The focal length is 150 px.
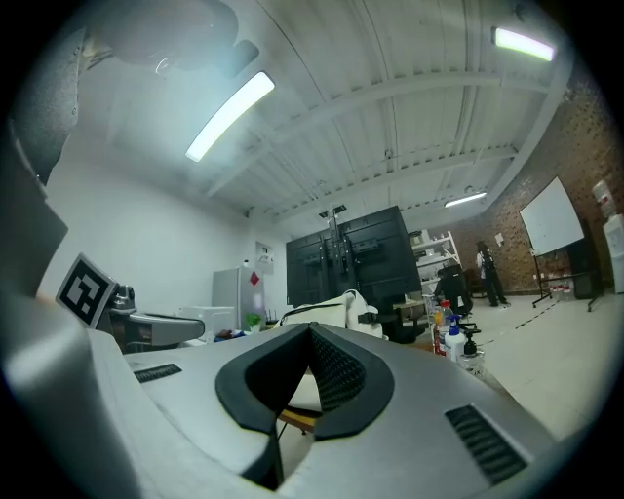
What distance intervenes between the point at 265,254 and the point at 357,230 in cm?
208.7

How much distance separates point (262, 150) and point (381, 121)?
157.0 centimetres

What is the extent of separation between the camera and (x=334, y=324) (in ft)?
1.362

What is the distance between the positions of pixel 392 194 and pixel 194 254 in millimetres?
3851

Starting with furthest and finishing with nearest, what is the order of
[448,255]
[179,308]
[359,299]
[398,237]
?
[448,255] → [179,308] → [398,237] → [359,299]

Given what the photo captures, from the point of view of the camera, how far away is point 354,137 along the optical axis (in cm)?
169.9

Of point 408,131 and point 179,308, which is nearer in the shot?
point 179,308

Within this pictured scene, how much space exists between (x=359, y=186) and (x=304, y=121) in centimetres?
158.6

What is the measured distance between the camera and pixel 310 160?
2.036m

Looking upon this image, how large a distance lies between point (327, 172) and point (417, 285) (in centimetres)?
214.4

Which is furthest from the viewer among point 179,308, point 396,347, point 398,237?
point 179,308

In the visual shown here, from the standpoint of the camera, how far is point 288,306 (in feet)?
9.839

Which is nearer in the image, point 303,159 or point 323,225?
point 303,159

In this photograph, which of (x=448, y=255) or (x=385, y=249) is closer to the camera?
(x=385, y=249)

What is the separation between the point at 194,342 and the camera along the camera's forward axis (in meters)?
0.803

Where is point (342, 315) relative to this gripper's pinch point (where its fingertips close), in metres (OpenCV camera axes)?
(0.103, 0.154, 0.329)

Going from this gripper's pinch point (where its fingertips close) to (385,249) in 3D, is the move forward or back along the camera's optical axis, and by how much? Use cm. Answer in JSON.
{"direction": "forward", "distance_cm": 96.4}

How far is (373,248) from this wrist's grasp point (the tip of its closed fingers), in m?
1.047

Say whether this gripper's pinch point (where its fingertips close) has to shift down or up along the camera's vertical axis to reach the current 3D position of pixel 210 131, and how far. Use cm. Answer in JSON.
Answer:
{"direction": "up", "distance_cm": 117.3}

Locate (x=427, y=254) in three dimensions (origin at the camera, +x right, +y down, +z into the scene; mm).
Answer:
(3129, 149, 3405)

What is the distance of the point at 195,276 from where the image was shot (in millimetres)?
1700

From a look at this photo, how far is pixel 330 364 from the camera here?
8.3 centimetres

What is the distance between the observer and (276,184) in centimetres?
243.0

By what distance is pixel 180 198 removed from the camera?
5.609 ft

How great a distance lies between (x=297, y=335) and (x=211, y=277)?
2351 millimetres

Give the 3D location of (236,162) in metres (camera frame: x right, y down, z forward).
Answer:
(-1.055, -1.217, 1.752)

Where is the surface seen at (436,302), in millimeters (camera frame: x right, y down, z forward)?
(2401, 1032, 2264)
